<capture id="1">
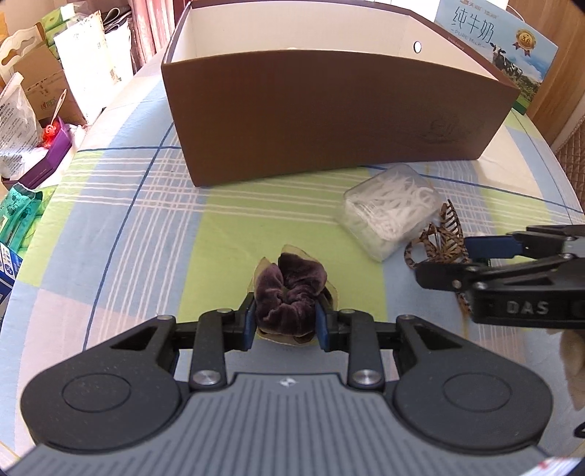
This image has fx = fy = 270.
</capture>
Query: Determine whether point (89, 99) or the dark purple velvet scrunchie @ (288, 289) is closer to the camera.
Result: dark purple velvet scrunchie @ (288, 289)
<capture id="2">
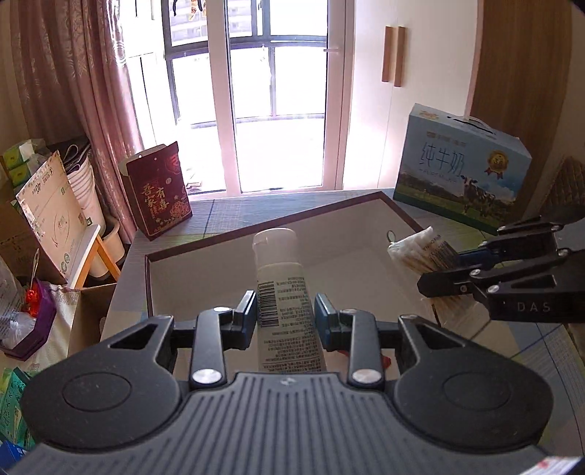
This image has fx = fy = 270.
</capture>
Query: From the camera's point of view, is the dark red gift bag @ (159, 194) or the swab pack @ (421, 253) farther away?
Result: dark red gift bag
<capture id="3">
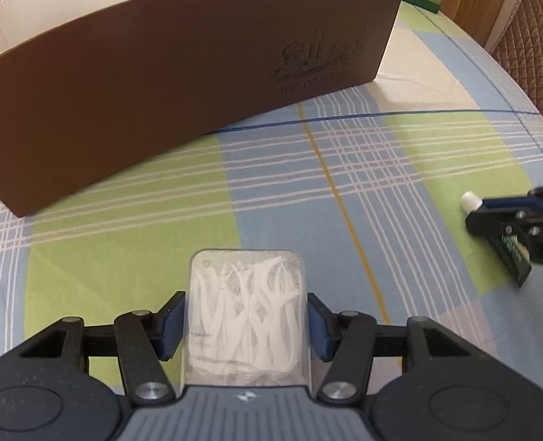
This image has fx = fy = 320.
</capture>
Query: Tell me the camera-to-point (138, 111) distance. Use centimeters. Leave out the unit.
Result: 18
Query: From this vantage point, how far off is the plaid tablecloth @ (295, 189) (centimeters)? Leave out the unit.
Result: 22
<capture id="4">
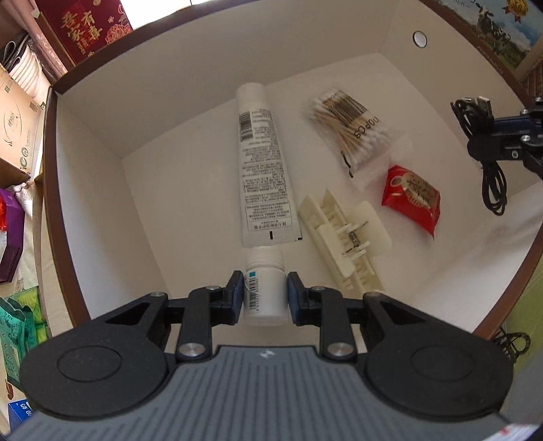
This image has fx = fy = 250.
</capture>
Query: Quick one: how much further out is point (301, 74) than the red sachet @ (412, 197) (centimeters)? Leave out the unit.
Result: 6
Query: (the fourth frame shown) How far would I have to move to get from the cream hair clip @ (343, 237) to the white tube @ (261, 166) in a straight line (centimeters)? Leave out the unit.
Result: 9
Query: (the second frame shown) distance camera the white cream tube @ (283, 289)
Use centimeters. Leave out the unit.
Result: 14
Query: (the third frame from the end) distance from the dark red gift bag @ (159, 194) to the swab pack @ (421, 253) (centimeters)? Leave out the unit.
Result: 42
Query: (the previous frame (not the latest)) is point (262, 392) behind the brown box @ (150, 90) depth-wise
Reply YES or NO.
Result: NO
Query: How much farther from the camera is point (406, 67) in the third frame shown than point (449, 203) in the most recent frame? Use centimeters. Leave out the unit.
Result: 11
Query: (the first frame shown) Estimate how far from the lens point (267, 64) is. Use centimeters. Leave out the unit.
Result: 14
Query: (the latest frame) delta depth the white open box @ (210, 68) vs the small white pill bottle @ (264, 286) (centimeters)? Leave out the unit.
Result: 4
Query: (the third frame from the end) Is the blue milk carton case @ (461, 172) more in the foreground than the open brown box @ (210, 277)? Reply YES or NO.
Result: NO
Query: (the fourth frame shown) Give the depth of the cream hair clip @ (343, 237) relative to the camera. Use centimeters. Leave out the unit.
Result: 15
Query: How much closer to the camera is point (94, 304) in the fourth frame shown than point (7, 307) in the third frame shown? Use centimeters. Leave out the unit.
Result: 6
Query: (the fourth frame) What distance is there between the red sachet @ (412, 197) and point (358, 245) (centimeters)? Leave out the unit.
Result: 7
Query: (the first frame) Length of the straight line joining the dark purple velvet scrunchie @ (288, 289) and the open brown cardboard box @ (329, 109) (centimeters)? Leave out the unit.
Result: 13
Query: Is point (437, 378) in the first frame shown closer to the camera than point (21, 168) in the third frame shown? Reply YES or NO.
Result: YES
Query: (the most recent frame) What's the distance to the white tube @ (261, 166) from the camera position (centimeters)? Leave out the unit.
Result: 20
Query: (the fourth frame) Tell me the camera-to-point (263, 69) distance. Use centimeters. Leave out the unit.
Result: 21
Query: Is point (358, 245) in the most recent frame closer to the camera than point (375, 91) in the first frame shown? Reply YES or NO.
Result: YES
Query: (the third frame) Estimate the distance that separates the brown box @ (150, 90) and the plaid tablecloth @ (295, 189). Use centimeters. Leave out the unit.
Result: 11
